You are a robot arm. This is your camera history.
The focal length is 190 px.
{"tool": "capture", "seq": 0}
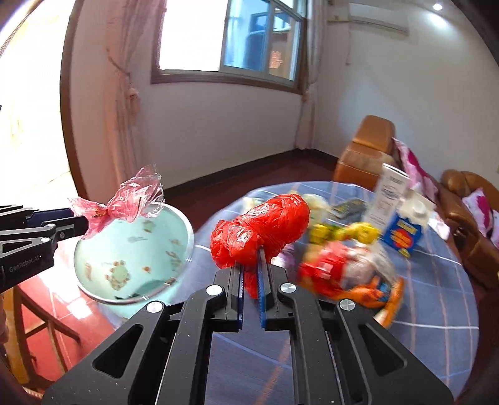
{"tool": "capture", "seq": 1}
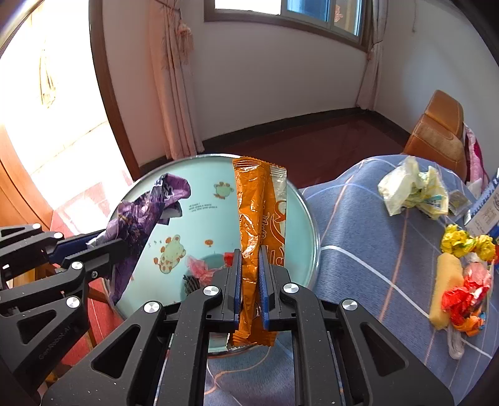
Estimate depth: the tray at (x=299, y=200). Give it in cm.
~19.5 centimeters.
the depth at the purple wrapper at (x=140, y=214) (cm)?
~13.9 centimeters.
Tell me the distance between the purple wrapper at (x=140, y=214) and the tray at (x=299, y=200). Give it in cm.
~15.2 centimeters.
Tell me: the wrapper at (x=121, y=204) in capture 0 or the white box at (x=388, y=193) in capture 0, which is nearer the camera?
The wrapper.
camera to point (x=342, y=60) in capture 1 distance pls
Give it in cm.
~126.8 centimeters.
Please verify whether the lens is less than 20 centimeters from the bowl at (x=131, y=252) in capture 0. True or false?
False.
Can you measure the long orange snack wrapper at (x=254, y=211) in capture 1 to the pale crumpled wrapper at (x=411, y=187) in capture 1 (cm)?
~16.5 centimeters.
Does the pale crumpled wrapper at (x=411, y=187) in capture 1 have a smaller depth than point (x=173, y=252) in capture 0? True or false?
True.
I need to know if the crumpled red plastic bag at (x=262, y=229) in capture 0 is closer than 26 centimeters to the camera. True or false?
True.
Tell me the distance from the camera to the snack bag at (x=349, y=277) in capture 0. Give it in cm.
~21.3 centimeters.
